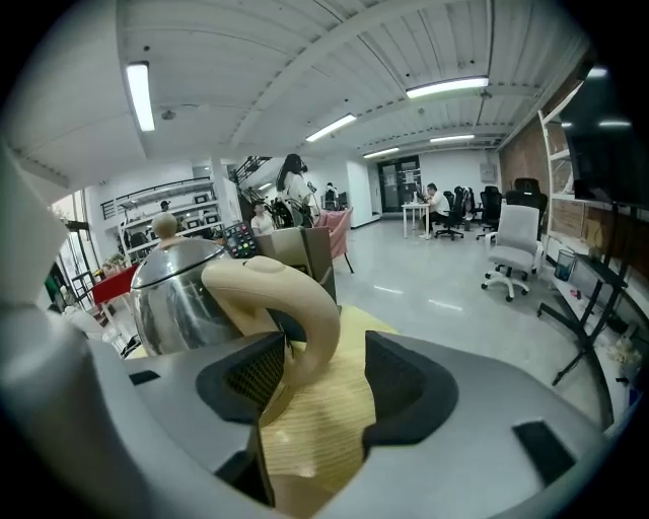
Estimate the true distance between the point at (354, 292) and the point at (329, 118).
Approx. 3.59 m.

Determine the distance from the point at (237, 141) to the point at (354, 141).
Approx. 3.32 m.

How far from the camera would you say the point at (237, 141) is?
Approx. 2.62 m.

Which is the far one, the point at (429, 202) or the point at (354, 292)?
The point at (429, 202).

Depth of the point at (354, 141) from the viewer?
Approx. 4.03 m.

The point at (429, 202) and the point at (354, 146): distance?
Approx. 3.20 m.

